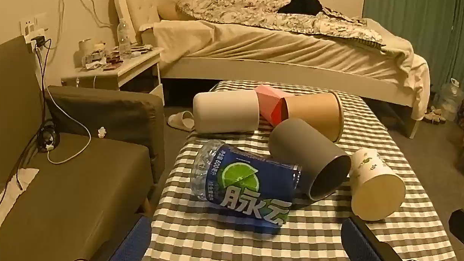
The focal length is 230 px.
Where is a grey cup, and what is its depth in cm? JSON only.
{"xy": [309, 158], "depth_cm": 25.6}
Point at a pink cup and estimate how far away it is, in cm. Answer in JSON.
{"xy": [271, 104], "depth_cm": 39.2}
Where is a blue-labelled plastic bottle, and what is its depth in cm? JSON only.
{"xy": [247, 185], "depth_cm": 22.0}
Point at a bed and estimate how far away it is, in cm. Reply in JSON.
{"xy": [273, 44], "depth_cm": 122.4}
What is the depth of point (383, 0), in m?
2.08
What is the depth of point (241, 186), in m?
0.22
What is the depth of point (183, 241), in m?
0.22
